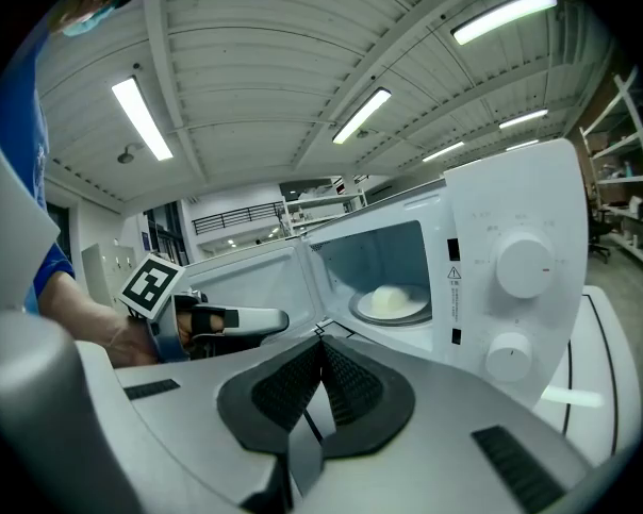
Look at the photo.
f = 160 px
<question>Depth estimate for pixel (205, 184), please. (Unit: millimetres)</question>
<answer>2604 millimetres</answer>
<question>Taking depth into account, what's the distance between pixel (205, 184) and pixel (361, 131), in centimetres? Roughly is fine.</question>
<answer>302 centimetres</answer>
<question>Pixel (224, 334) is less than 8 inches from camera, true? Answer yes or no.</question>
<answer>yes</answer>
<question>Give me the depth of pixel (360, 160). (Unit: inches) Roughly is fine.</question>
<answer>148 inches</answer>
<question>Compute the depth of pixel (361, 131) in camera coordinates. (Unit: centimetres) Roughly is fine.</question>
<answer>222 centimetres</answer>
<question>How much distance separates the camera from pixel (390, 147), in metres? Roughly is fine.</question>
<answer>3.04 metres</answer>
